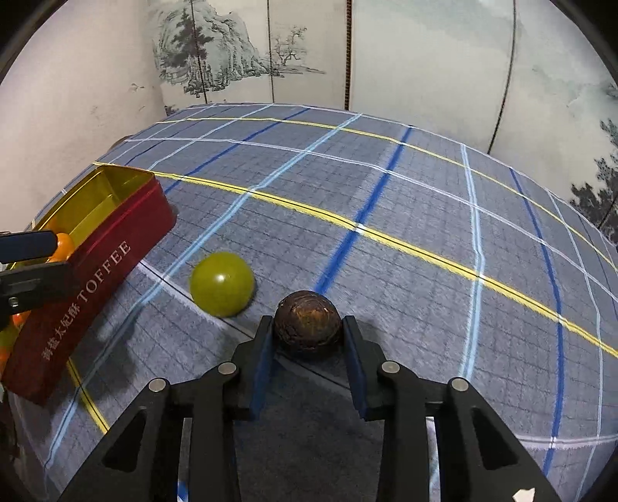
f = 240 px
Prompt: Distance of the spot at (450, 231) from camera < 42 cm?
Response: yep

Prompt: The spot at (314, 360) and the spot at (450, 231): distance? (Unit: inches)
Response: 6.2 in

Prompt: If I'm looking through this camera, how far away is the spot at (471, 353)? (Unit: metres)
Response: 0.111 m

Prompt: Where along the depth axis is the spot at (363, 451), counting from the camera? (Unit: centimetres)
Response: 8.3 cm

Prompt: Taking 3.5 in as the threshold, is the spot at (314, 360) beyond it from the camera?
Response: yep

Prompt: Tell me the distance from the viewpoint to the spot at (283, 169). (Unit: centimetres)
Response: 24.1 cm

